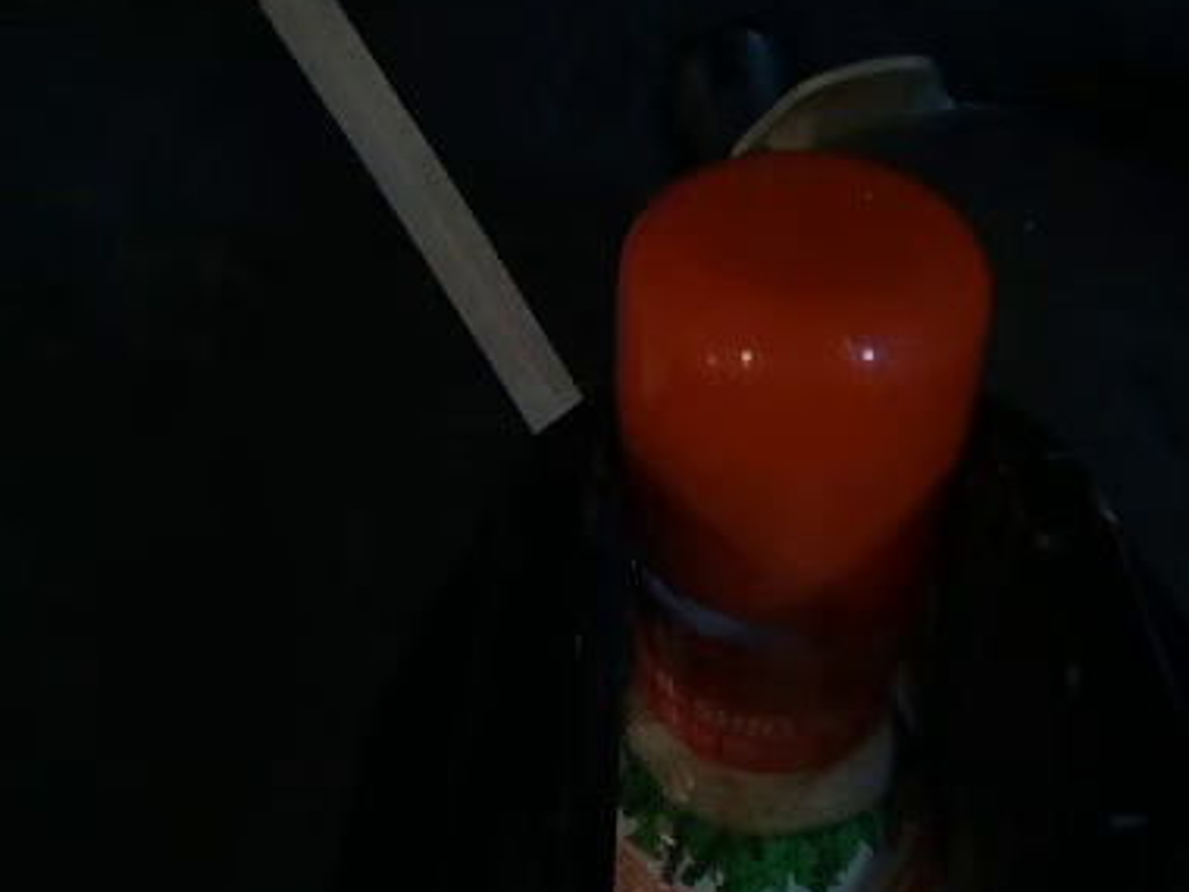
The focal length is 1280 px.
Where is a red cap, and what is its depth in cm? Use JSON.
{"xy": [805, 292], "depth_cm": 7.7}
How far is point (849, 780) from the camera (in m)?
0.096
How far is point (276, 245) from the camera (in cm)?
57.5
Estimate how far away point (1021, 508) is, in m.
0.081
